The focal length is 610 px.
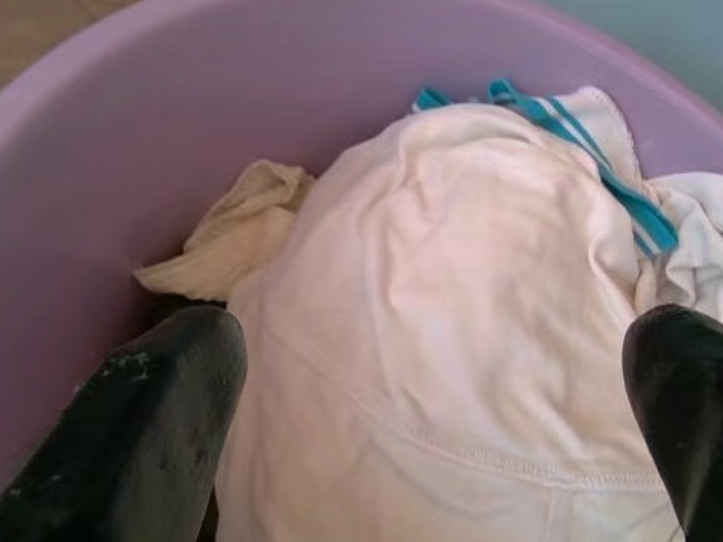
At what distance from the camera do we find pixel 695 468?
7.7cm

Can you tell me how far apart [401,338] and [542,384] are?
0.054m

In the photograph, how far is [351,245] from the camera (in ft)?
0.803

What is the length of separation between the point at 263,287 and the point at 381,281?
0.184 ft

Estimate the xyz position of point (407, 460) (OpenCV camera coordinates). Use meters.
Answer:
(0.016, 0.067, 0.211)

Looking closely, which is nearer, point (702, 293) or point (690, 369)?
point (690, 369)

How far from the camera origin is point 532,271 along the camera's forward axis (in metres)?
0.229

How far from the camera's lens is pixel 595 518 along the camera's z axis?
0.198 meters

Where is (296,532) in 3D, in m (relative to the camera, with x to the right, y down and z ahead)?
(-0.023, 0.094, 0.215)

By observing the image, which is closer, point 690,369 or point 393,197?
point 690,369

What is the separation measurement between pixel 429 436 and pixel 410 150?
124mm

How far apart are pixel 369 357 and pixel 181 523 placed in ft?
0.493

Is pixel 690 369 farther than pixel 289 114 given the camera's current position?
No

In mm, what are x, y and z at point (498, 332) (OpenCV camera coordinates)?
(50, 23, 219)

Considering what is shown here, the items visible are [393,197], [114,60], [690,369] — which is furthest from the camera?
[393,197]

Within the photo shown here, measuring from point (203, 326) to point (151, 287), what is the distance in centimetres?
19.4

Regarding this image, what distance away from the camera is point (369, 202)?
25.4cm

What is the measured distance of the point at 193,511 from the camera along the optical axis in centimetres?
8.2

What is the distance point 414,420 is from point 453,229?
2.99 inches

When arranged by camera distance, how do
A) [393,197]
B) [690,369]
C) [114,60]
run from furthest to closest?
1. [393,197]
2. [114,60]
3. [690,369]

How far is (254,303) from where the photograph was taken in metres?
0.260

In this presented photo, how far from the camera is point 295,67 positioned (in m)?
0.264

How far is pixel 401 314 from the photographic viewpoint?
0.227m
